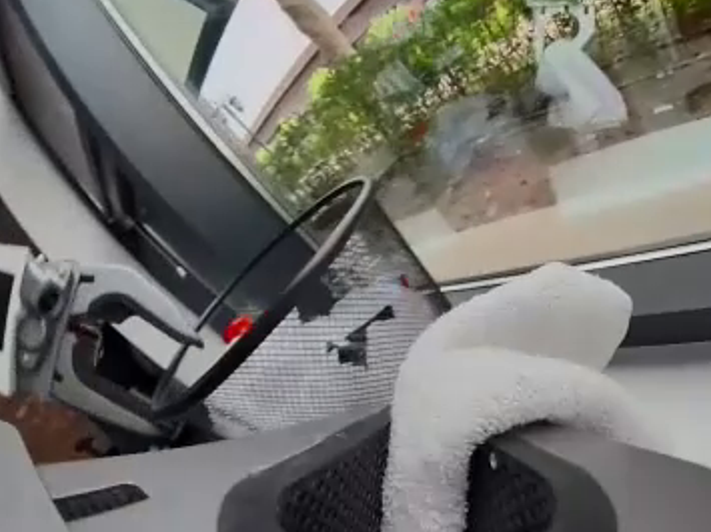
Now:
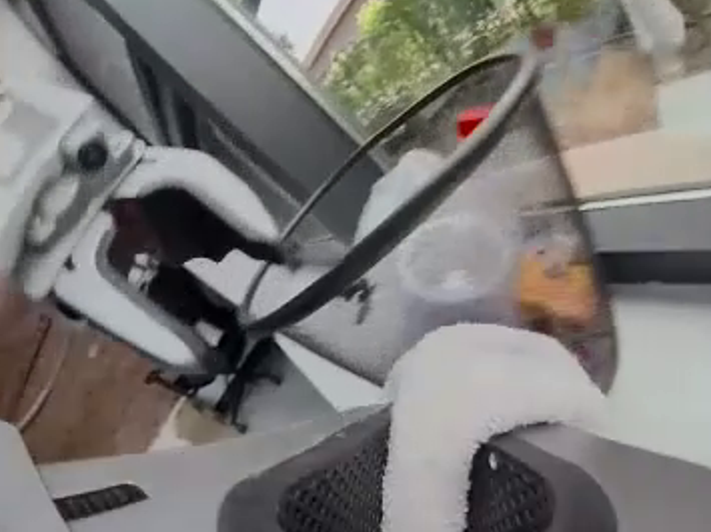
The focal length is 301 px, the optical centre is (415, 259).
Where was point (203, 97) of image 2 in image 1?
[143, 177]
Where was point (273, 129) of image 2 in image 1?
[207, 205]
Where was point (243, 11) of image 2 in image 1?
[185, 91]
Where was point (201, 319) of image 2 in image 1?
[135, 386]
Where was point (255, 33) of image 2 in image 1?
[195, 114]
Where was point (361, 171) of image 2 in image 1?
[285, 249]
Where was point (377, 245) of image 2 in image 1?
moved
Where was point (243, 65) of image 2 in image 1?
[182, 140]
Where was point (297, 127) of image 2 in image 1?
[231, 203]
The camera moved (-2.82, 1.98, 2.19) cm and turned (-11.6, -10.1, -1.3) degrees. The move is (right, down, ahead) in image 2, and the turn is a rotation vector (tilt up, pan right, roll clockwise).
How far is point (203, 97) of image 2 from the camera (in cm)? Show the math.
In image 1: (143, 177)
Lens distortion: too large to triangulate
Depth by eye ≈ 33.7 cm
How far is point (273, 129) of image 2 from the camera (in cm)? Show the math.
In image 1: (207, 205)
Lens distortion: too large to triangulate
Depth by eye ≈ 39.9 cm
